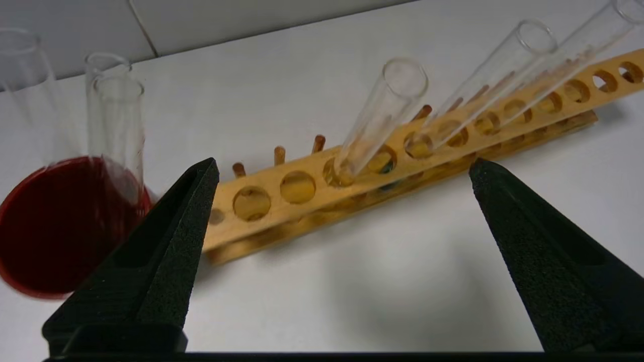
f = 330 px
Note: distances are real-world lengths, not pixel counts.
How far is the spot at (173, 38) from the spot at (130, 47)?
40 millimeters.
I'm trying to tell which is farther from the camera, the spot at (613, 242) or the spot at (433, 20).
The spot at (433, 20).
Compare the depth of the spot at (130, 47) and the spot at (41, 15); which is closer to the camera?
The spot at (41, 15).
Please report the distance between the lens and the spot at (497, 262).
291 millimeters.
